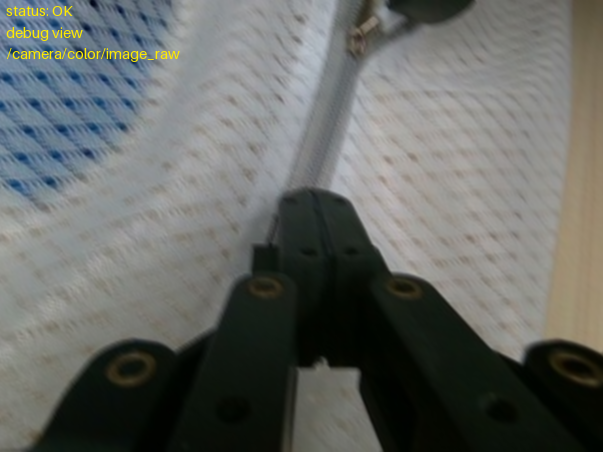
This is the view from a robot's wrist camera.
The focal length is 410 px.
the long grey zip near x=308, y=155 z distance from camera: 11.7 centimetres
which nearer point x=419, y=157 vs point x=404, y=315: point x=404, y=315
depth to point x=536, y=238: 13.3 centimetres
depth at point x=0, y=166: 9.4 centimetres
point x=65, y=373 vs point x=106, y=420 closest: point x=106, y=420
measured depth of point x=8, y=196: 9.5 centimetres
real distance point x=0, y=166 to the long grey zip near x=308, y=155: 7.7 centimetres
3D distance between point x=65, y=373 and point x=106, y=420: 5.5 centimetres
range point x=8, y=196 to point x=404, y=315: 9.4 centimetres
